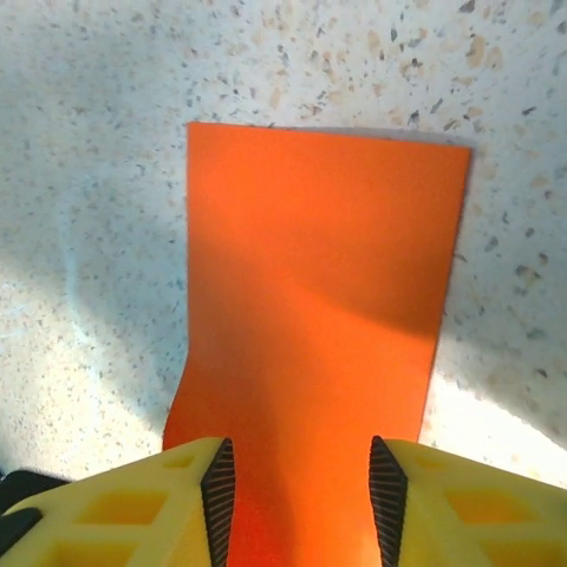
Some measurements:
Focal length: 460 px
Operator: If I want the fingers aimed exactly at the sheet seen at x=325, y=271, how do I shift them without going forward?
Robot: 6 millimeters right, 21 millimeters up.
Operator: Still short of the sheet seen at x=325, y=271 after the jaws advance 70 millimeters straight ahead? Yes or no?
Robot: No.
